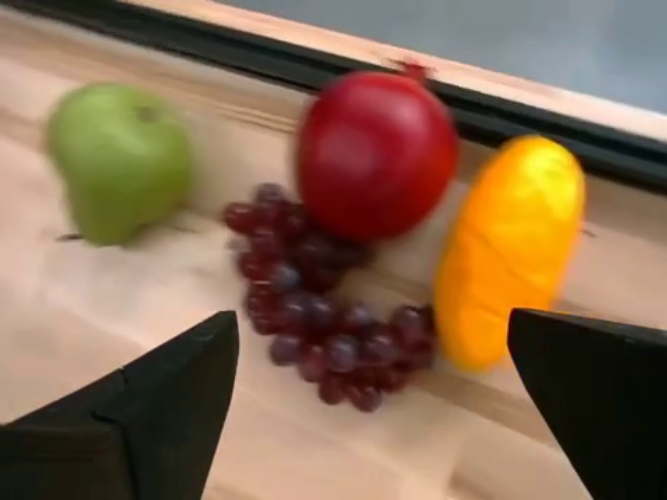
Q1. Scanning the photo from left to right, which object comes up first: the apple or the orange-yellow fruit at (509,247)? Answer in JSON.
A1. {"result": "the apple"}

Q2. Sweeping your eyes right to left across the picture, which one do you see second, the apple or the orange-yellow fruit at (509,247)? Answer in JSON.
A2. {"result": "the apple"}

Q3. Printing this photo line by line beginning at the top, would the apple start printing earlier than the grapes at (318,299)? Answer in JSON.
A3. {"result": "yes"}

Q4. Cropping in from just one edge, from which edge, bottom or top, would the grapes at (318,299) survive longer than the apple? Answer in JSON.
A4. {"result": "top"}

